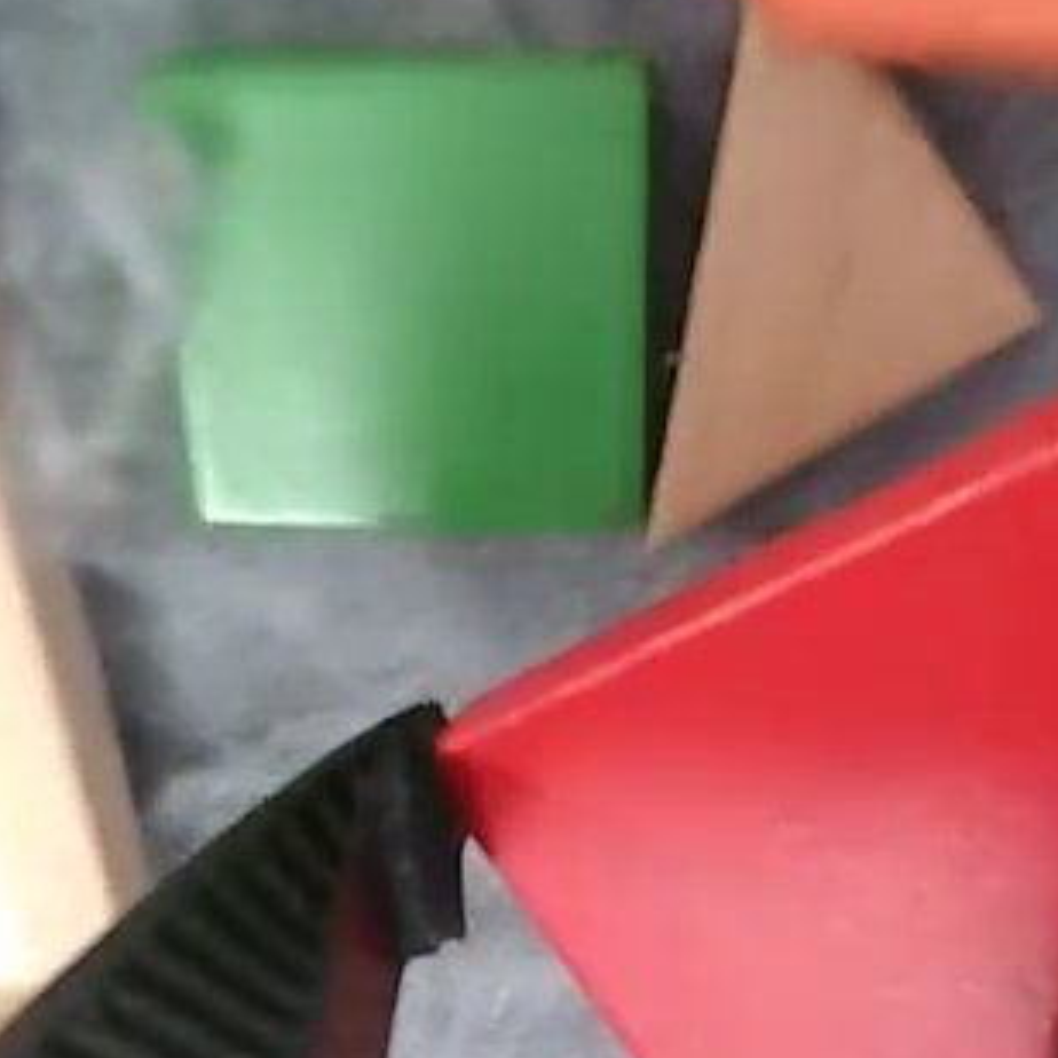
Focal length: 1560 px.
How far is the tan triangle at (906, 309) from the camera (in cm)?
11.6
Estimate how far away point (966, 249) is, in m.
0.112
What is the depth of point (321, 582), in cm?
13.0
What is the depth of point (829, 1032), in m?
0.114
